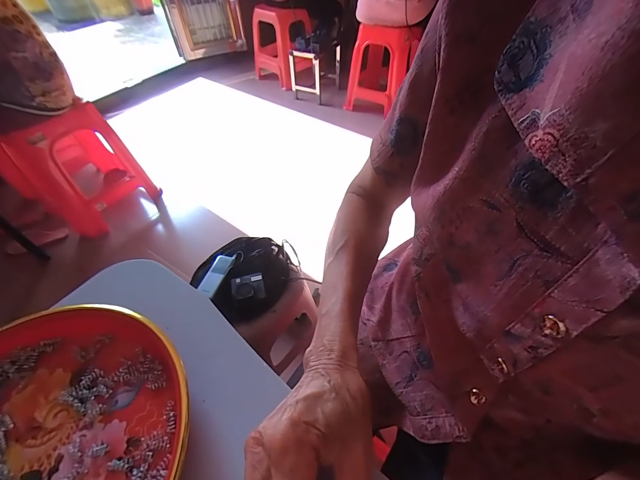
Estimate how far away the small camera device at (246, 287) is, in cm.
72.2
